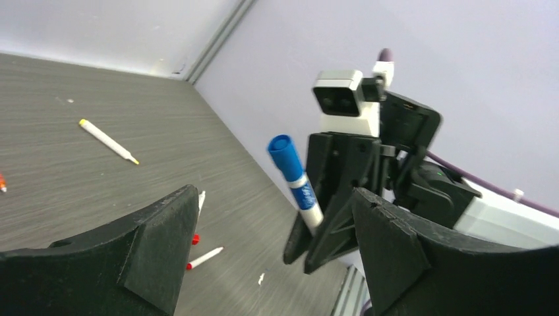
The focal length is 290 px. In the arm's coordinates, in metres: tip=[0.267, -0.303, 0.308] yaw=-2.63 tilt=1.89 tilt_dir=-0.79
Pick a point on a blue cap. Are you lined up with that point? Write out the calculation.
Blue cap: at (282, 151)
Where the gripper would land, going straight down: below the image
Offset right in the image ≈ -0.003 m
Offset up in the image ≈ 0.033 m
Image right, in the arm's axes = (cos(yaw), sin(yaw)) = (cos(-2.63), sin(-2.63)) = (-0.872, -0.490)
Image up, in the arm's axes = (-sin(yaw), cos(yaw)) = (0.490, -0.872)
Move = offset right × image right + offset up × image up = -0.003 × (-0.872, -0.490) + 0.033 × (0.490, -0.872) = (0.019, -0.027) m
Goal = tip + move = (0.267, -0.303) + (0.019, -0.027) = (0.286, -0.330) m
Distance to move = √(0.019² + (-0.027)²) = 0.033 m
Lined up (within 0.02 m)? 0.033 ≥ 0.02, so no
